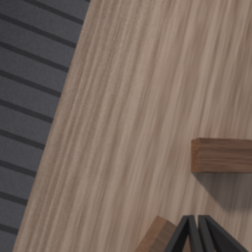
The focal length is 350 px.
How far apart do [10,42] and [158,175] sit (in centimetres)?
17.3

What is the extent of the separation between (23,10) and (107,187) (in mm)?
172

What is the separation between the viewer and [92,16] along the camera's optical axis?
325 millimetres

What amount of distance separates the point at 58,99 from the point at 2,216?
10.6 cm

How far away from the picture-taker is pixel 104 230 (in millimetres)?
298

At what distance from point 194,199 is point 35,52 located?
0.632 feet

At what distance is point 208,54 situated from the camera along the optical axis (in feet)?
1.102

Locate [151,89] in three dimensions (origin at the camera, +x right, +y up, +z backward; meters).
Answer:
(0.024, 0.033, -0.322)

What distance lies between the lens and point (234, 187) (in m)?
0.320

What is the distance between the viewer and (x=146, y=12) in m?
0.333

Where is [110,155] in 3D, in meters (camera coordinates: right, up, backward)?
(-0.013, -0.025, -0.308)

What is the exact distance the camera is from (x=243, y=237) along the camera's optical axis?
314mm

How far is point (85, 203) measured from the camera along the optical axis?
0.982 feet

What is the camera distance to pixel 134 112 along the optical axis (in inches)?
12.48
